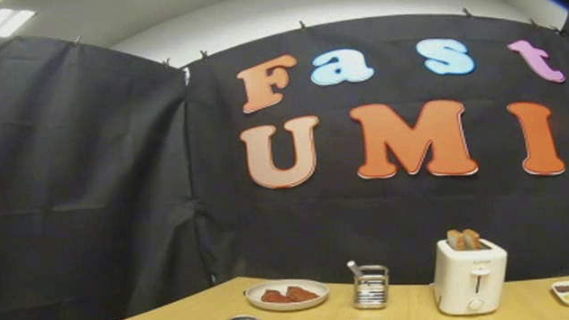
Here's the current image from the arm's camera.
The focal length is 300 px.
Q: What is the distance between the camera and pixel (x=159, y=104)?
A: approximately 41.2 in
Q: Measure the straight-line distance from pixel (x=381, y=170) to pixel (x=33, y=300).
A: approximately 42.5 in
Q: Tell me how far into the scene pixel (x=441, y=189) sits, measured from the camera.
A: approximately 28.0 in
Q: What distance separates pixel (x=445, y=160) from the camera?
A: approximately 28.2 in
